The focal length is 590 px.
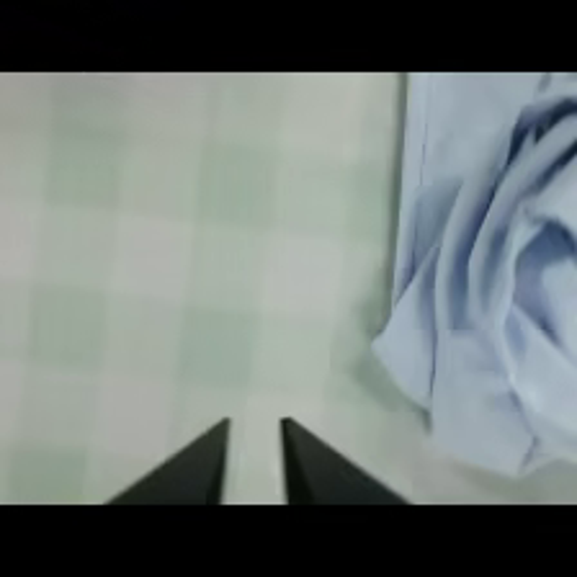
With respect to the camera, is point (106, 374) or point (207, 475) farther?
point (106, 374)

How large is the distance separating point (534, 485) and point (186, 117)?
0.268m

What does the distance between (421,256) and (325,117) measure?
88mm

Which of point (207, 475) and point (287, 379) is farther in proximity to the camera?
point (287, 379)

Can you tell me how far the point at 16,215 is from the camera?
1.026 ft

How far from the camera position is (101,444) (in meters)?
0.315

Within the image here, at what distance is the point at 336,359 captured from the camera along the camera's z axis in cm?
31.4

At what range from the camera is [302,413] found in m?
0.314

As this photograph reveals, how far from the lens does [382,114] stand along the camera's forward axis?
30.9cm

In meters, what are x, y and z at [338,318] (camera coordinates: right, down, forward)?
(0.047, -0.001, 0.314)

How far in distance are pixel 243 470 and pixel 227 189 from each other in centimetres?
15.0

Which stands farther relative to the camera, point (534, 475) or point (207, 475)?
point (534, 475)

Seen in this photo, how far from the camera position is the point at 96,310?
1.031 ft

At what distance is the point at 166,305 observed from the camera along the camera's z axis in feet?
1.030

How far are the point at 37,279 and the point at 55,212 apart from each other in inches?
1.45

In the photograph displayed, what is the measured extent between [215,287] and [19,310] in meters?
0.105

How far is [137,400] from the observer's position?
1.034 feet

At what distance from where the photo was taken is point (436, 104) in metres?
0.307

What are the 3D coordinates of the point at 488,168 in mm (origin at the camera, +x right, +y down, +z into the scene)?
(122, -78, 305)

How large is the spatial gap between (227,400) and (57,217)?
133mm

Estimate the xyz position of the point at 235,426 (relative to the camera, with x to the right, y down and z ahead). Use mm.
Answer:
(-8, 56, 314)
